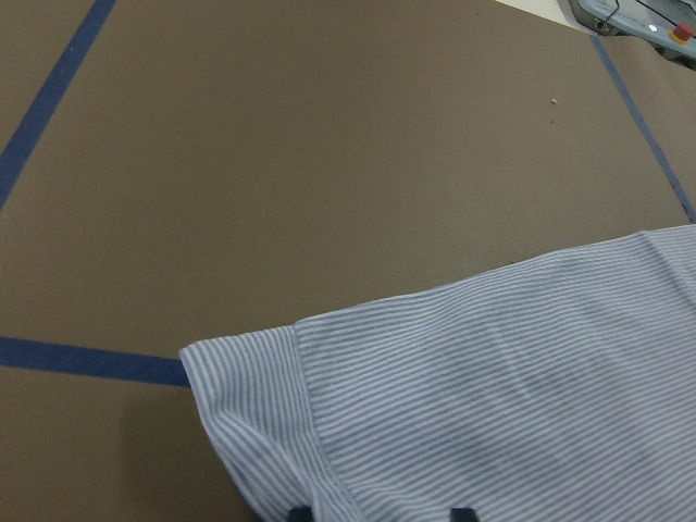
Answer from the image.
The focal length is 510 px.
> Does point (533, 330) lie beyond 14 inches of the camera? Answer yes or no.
No
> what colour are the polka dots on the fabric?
no polka dots, it has thin blue-grey and white stripes
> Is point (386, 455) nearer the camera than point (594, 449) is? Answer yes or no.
Yes
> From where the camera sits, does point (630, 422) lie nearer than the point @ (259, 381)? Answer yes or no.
No
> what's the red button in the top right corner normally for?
emergency stopping a machine
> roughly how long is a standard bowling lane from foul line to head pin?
about 18 m (60 ft)
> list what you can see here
striped cloth, blue lines on a brown surface, grey equipment with a red button, gripper tips
